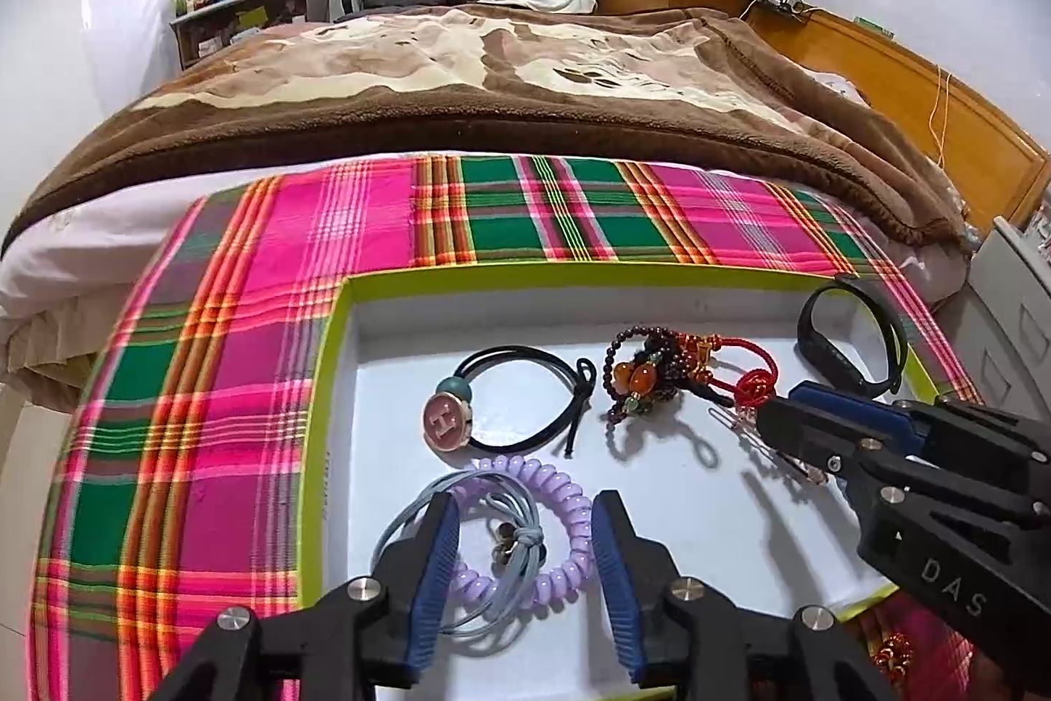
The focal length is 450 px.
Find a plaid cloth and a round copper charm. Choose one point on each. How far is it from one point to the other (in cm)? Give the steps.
Plaid cloth: pixel (172, 503), depth ≈ 12.8 cm
Round copper charm: pixel (447, 418), depth ≈ 15.0 cm
Difference across the image ≈ 11.3 cm
Depth difference = 15.0 - 12.8 = 2.2 cm
Total distance = √(difference across the image² + depth difference²) = √(11.3² + 2.2²) = 11.5 cm
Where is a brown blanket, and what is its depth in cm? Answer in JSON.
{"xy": [688, 88], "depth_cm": 77.4}
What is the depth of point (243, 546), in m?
0.125
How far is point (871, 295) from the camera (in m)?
0.157
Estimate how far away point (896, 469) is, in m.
0.087
